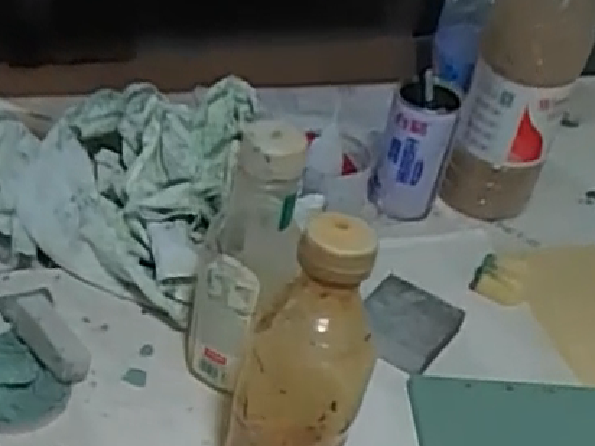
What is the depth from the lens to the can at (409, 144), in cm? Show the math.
Edges: (430, 68), (390, 218)
Physical size across the view ≈ 14.5 cm
Size in pixels = √((430 - 390)² + (218 - 68)²) = 155 px
Focal length ≈ 880 px
Distance = focal length × physical size / size in pixels = 880 × 14.5 / 155 = 82.3 cm
